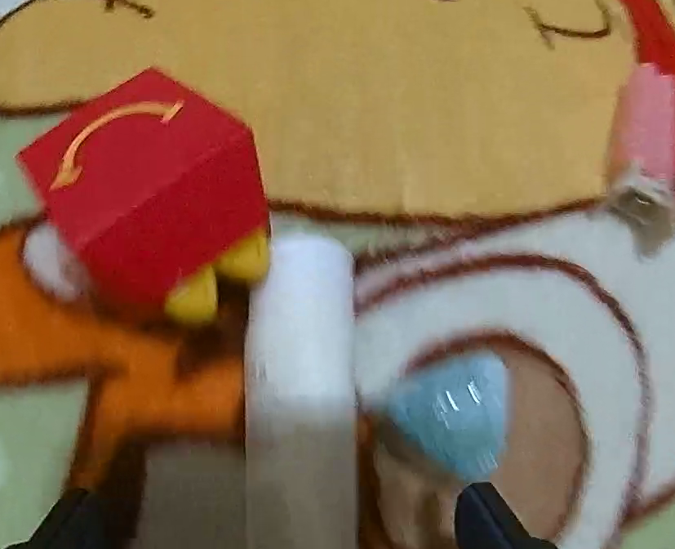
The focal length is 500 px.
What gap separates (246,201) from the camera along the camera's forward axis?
119 millimetres

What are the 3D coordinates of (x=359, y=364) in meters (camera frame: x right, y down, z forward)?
(0.006, 0.026, 0.144)

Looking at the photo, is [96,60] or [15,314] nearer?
[15,314]

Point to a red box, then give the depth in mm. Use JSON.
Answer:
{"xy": [146, 191], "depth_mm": 104}

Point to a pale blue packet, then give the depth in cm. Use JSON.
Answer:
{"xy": [450, 411], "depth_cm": 12.6}

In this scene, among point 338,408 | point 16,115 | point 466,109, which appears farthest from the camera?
point 466,109

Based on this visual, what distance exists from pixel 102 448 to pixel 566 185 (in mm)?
186

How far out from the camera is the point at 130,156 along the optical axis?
4.32 inches

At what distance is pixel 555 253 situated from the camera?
170mm

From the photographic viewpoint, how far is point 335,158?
0.166 metres

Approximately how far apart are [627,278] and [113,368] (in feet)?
0.602

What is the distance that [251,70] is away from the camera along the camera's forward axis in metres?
0.173

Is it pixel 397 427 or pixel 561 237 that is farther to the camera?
pixel 561 237

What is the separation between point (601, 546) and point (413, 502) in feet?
0.242

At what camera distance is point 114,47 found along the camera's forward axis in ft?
0.549

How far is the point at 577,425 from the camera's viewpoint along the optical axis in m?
0.150

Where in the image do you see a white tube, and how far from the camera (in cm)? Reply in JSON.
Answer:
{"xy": [301, 328], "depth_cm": 12.1}

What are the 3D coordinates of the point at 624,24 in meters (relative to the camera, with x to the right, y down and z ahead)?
(0.184, -0.165, 0.253)

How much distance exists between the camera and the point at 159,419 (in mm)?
126

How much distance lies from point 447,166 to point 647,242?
0.093 metres
